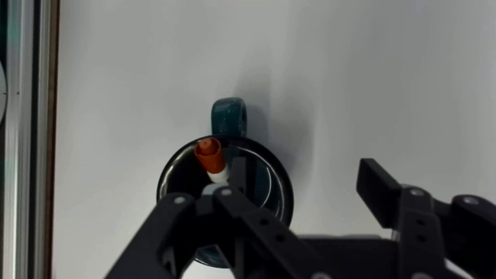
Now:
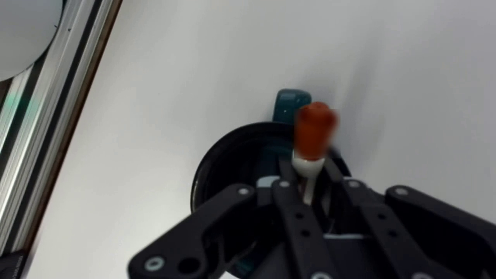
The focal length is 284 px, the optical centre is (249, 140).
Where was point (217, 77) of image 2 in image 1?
[164, 96]
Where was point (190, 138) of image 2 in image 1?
[157, 156]
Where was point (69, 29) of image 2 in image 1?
[17, 92]
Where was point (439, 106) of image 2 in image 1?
[359, 71]
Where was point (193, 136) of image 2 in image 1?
[158, 153]
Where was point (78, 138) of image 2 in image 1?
[59, 182]
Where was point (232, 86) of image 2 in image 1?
[179, 101]
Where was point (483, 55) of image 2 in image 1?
[385, 17]
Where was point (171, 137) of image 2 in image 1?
[140, 159]
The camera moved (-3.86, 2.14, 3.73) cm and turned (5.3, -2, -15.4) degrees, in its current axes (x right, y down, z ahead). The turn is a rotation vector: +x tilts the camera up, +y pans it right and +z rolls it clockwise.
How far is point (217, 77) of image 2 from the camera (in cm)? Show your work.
Same point in image 1: (164, 96)
Lens distortion: small
Without the rotation = (164, 96) rotated by (-5.3, 2, 15.4) degrees = (187, 103)
Parallax in x = 187 − 217 = -30 px
Pixels from centre = 187 − 249 = -62 px
Depth = (focal length × move right − pixels from centre × move ahead) ÷ parallax = (284 × (-3.86) − (-62) × 3.73) ÷ (-30) = (-1096.24 − (-231.26)) ÷ (-30) = -864.98 ÷ (-30) = 28.8 cm
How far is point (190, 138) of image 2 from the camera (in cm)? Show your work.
Same point in image 1: (157, 156)
Lens distortion: small
Without the rotation = (157, 156) rotated by (-5.3, 2, 15.4) degrees = (163, 158)
Parallax in x = 163 − 190 = -27 px
Pixels from centre = 163 − 249 = -86 px
Depth = (focal length × move right − pixels from centre × move ahead) ÷ parallax = (284 × (-3.86) − (-86) × 3.73) ÷ (-27) = (-1096.24 − (-320.78)) ÷ (-27) = -775.46 ÷ (-27) = 28.7 cm
